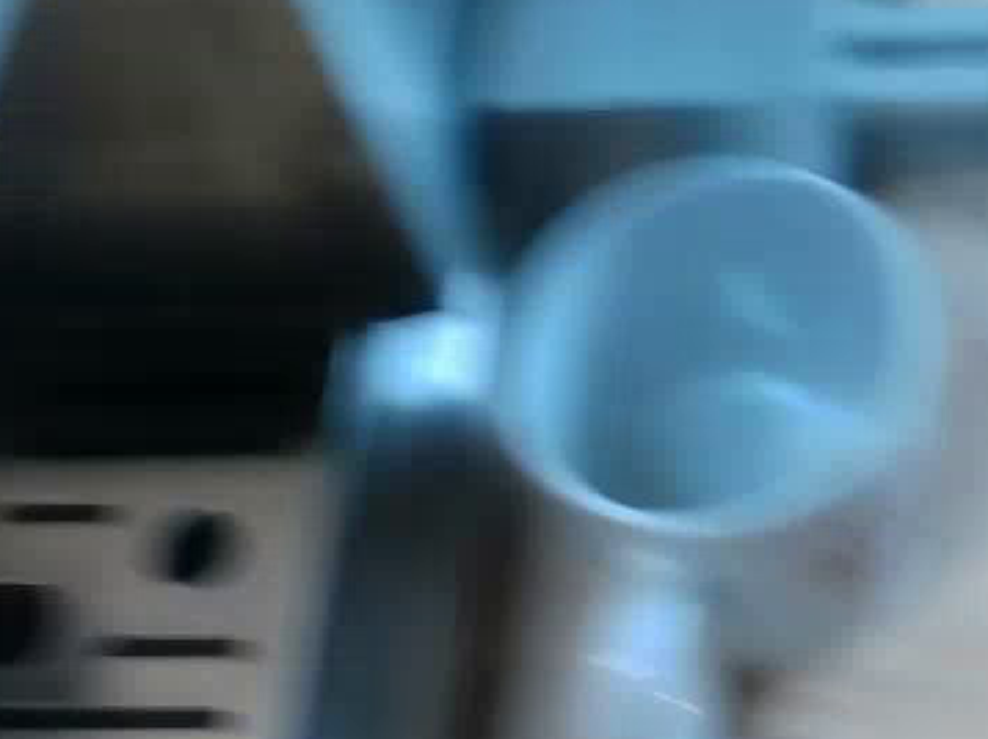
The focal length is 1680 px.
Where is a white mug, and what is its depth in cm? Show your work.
Location: (721, 359)
Edges: (661, 167), (805, 660)
Size in the image = √((805 − 661)² + (660 − 167)²) = 514 px
Real size ≈ 11.5 cm
Distance from the camera = focal length × real size / size in the image = 1680 × 11.5 / 514 = 37.6 cm
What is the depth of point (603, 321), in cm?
34.8
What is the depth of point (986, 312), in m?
0.424
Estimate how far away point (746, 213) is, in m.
0.346
